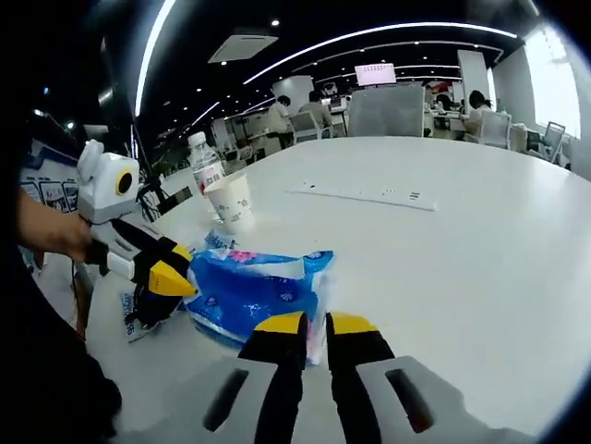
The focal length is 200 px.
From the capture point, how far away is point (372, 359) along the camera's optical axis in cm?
6.2

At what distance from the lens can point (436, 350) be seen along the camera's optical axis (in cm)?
11.9

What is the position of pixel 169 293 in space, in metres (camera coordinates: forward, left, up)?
(0.151, 0.141, -0.068)

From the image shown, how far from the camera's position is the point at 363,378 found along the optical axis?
0.048m

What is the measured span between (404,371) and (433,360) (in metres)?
0.115

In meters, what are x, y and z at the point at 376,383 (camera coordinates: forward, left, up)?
(0.045, -0.022, -0.051)

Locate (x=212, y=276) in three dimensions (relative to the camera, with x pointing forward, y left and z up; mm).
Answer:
(184, 102, -53)

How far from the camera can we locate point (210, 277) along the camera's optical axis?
0.184 meters

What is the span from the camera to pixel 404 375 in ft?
0.159

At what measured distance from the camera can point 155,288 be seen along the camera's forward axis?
141 mm

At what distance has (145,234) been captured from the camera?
0.577 feet

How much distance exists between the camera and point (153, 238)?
0.590 ft

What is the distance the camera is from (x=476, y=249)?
191 mm
